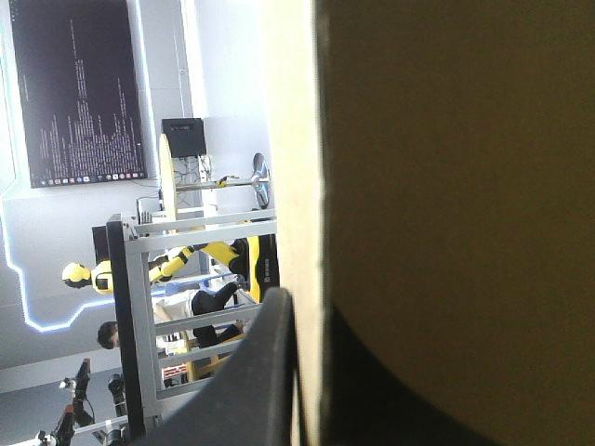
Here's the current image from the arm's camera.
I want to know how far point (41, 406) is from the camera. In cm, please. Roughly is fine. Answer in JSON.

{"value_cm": 483}

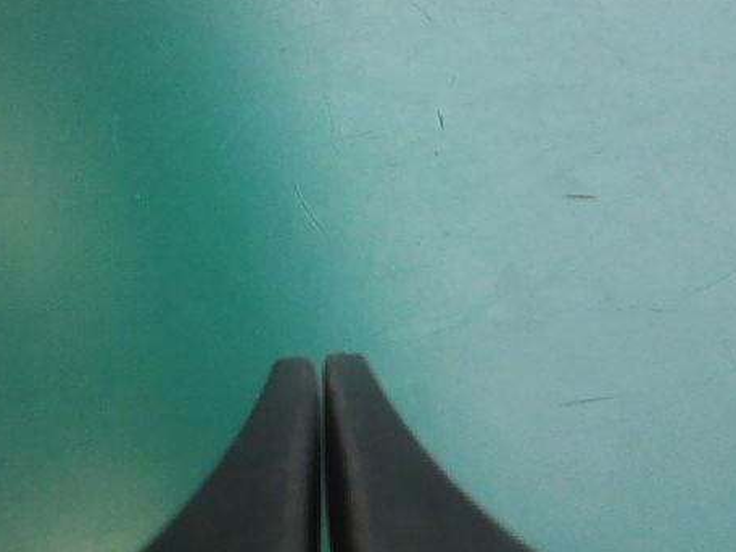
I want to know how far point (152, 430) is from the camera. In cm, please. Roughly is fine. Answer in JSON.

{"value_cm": 24}

